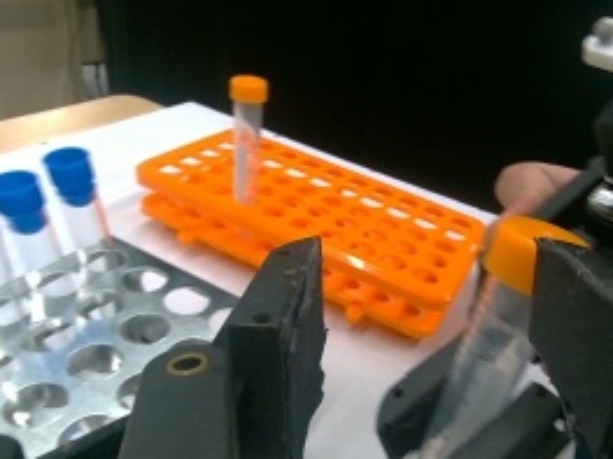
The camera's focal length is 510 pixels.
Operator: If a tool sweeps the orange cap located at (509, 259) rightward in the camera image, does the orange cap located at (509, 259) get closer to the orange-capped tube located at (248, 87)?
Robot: no
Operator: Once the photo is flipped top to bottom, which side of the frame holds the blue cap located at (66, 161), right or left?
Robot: left
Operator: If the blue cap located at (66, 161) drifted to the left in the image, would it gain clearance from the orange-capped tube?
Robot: yes
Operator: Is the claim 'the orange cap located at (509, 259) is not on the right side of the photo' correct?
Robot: no
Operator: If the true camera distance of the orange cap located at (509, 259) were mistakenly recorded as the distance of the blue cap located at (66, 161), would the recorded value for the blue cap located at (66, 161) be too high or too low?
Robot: too low
